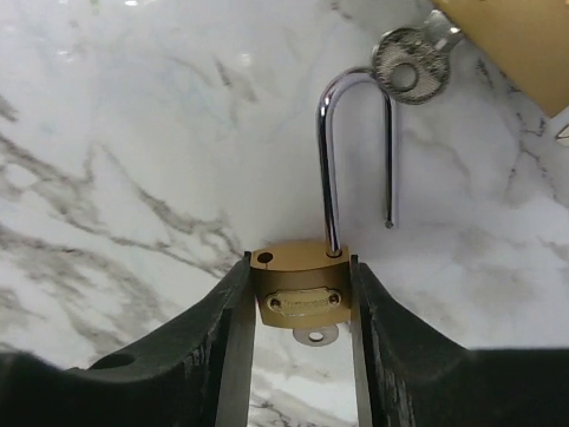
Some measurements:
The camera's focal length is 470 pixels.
(1) please estimate depth for the spot at column 350, row 372
(Unit: cm) No need to be exact.
Solution: Roughly 19 centimetres.
(2) Which is at a greater distance from the camera, the spot at column 218, row 94 or the spot at column 302, row 227?
Solution: The spot at column 302, row 227.
(3) Compute the norm of the vector from the spot at column 397, row 79 to the spot at column 130, row 181. (Unit: cm) No need to be exact.
Solution: Roughly 9 centimetres.
(4) depth from camera for the spot at column 397, row 79
(Unit: cm) No need to be exact.
Solution: Roughly 11 centimetres.
